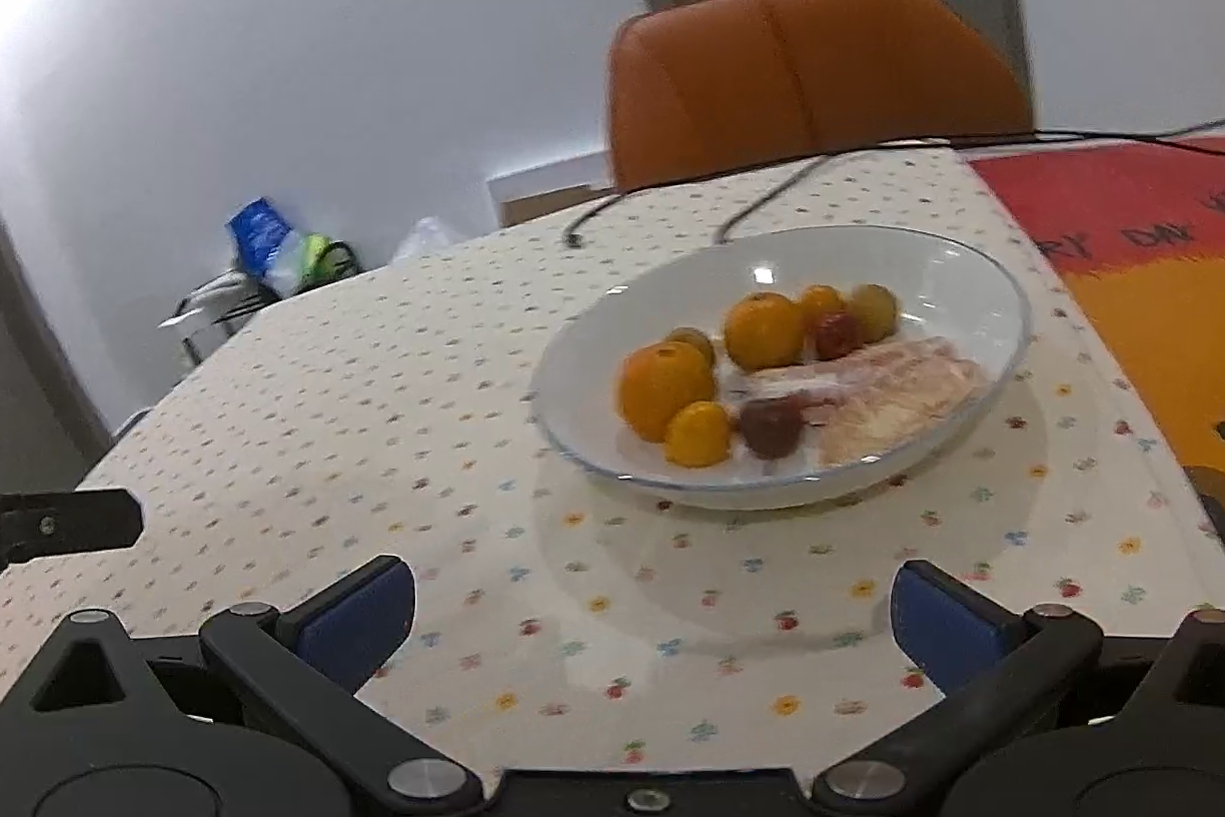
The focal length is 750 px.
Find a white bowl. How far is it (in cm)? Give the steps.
Position in the image: (958, 295)
Edges: (534, 414), (1029, 325)
Size in the image = √((1029 - 534)² + (414 - 325)²) = 503 px
True size ≈ 19.6 cm
Depth = focal length × true size / size in the image = 750 × 19.6 / 503 = 29.2 cm
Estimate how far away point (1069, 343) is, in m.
0.29
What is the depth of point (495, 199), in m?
1.90
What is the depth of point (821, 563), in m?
0.24
